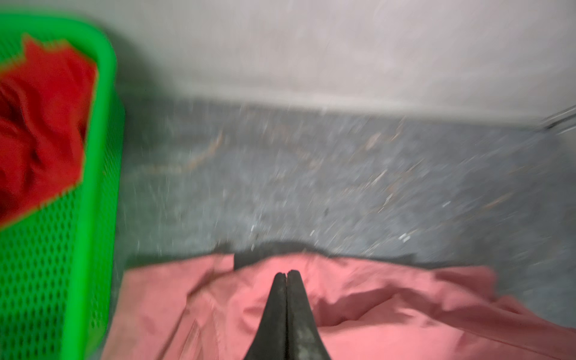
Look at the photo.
> Moving forward 30 cm, would the gripper's fingertips stop short of the green basket near (57,248)?
(a) No
(b) Yes
a
> Taking the green basket near (57,248) as the fixed target, in which direction, right or left, must the pink cloth near (388,310) travel within the frame?
(a) right
(b) left
b
> In the photo, compared with the green basket near (57,248), is the pink cloth near (388,310) down or up?
(a) down
(b) up
a
> So if the arm pushes the gripper 4 cm forward, do the fingertips end up past the pink cloth near (388,310) or not?
(a) No
(b) Yes
a
